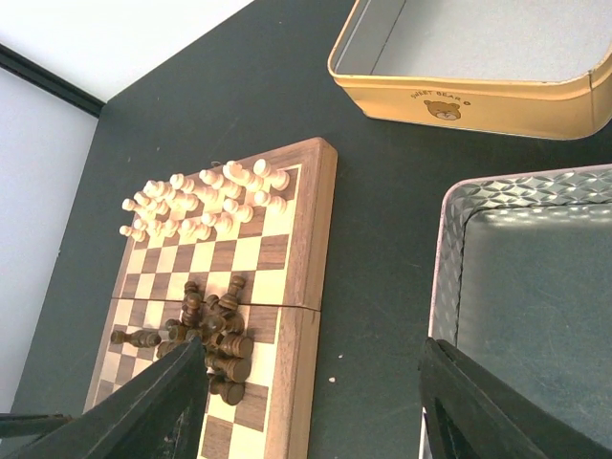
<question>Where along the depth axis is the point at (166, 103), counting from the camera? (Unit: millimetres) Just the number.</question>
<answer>583</answer>
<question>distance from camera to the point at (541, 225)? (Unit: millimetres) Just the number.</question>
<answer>214</answer>
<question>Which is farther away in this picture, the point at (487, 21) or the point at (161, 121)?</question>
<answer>point at (161, 121)</answer>
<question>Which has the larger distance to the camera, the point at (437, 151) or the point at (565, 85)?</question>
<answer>point at (437, 151)</answer>
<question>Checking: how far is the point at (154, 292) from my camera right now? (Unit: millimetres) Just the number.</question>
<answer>395</answer>
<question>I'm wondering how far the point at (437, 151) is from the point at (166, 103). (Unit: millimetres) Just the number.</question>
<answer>461</answer>
